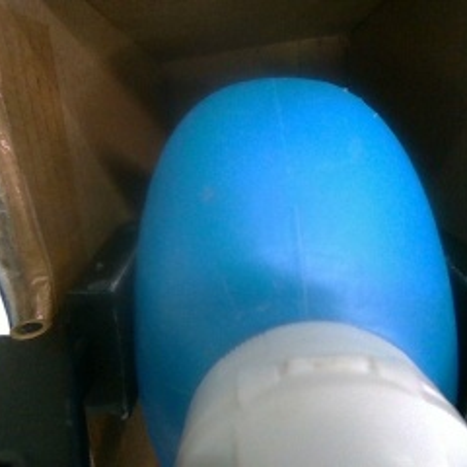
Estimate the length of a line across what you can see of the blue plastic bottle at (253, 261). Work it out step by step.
Actual size ≈ 5.7 cm
Edge pixels: (137, 289), (433, 220)
Size in the image = √((433 − 137)² + (289 − 220)²) = 304 px
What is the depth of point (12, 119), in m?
0.07
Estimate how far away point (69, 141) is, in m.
0.09
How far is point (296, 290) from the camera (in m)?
0.07
